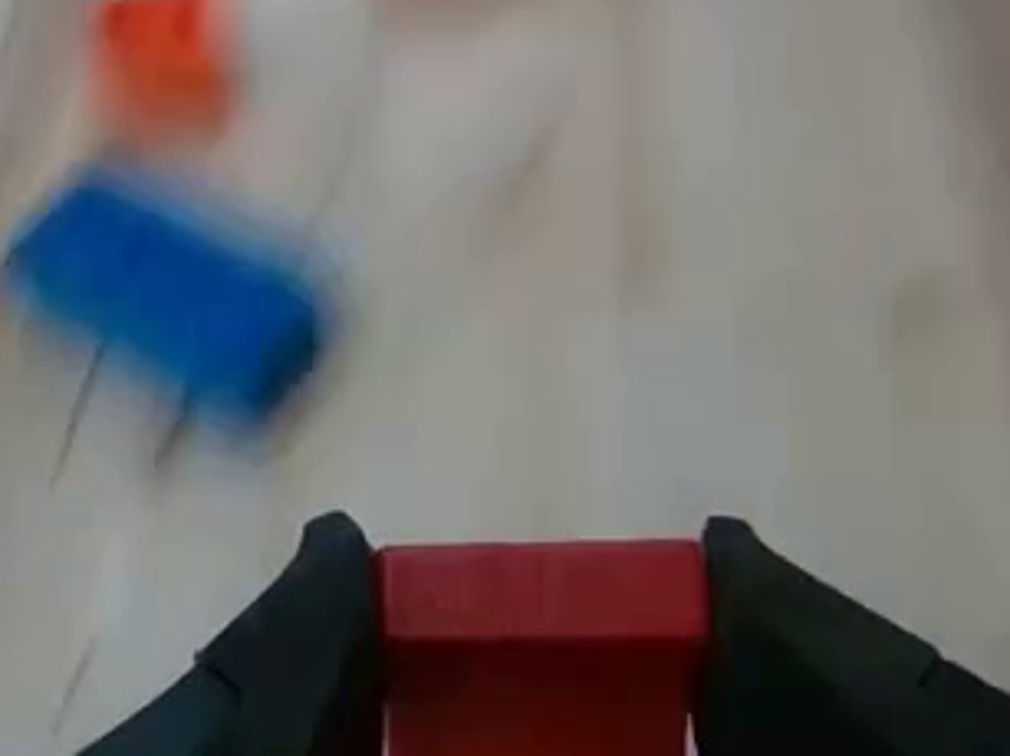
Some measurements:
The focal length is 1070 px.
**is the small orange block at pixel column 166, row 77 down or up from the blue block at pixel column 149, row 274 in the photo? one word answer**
up

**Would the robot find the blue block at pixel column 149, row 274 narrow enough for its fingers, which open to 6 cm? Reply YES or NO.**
YES.

